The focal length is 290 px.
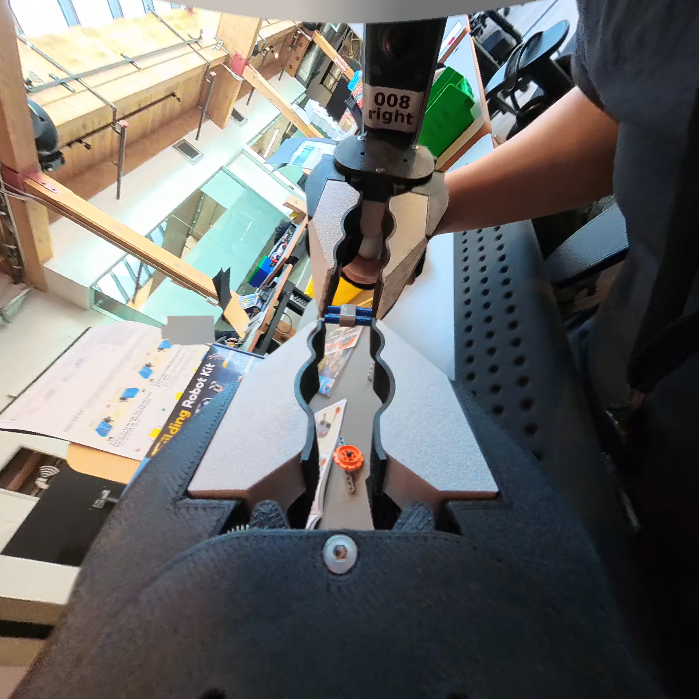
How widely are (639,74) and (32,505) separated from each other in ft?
16.766

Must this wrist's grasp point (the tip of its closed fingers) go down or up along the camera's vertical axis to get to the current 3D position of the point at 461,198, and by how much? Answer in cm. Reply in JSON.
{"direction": "up", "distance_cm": 13.5}

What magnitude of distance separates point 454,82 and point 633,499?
3.480ft

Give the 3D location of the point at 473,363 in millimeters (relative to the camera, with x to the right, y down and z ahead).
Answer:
(126, 14, 300)

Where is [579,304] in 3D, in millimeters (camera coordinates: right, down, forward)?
(692, -137, 884)

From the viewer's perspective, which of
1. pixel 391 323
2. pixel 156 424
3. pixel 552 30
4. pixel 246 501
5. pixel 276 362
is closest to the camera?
pixel 246 501

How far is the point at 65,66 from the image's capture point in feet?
10.812

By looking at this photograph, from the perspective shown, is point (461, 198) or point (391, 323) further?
point (391, 323)

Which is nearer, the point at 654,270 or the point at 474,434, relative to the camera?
the point at 474,434

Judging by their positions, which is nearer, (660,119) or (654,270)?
(660,119)

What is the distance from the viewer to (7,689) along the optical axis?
13.174 ft

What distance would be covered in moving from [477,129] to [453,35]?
132.0cm

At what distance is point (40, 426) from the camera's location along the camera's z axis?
0.539 metres

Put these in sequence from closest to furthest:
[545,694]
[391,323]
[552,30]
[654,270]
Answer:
[545,694], [654,270], [391,323], [552,30]

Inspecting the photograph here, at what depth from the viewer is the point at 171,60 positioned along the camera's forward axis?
438.3 centimetres

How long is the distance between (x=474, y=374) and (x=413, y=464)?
0.252 meters

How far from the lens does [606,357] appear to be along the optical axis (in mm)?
209

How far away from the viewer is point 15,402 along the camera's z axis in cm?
60.1

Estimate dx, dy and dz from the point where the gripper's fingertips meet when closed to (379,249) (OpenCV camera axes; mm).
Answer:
(25, -66, 83)

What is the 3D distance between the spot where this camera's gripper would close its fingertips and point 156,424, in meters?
0.614

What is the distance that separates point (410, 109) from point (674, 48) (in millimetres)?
129

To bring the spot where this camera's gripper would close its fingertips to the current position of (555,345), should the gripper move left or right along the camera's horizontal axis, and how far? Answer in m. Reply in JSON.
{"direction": "right", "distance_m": 0.175}

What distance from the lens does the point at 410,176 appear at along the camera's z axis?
0.646ft

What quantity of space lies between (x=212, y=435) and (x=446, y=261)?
482 mm

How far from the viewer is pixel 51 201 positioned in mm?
2728

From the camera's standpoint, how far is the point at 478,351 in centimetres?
30.1

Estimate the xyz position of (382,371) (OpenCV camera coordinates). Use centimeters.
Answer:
(1.1, 0.8, 10.1)
